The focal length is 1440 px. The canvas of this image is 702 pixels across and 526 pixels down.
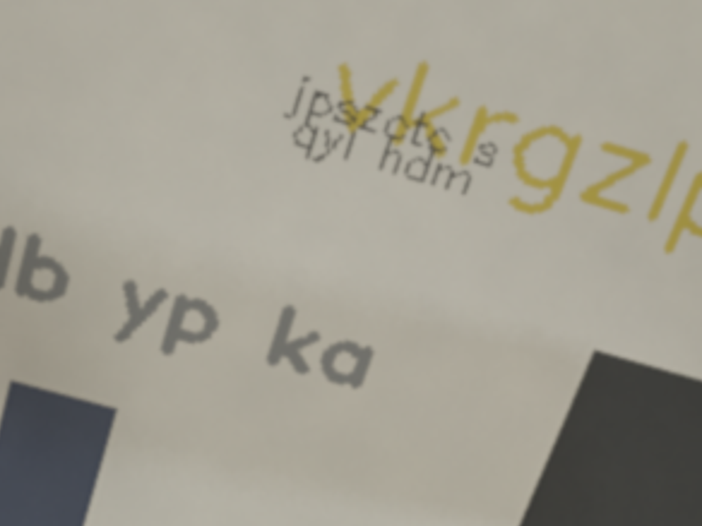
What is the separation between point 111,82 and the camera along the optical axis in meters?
0.128

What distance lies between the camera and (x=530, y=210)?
0.132 meters

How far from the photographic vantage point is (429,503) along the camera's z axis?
0.484 ft

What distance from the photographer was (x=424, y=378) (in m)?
0.141

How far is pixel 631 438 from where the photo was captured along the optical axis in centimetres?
14.3
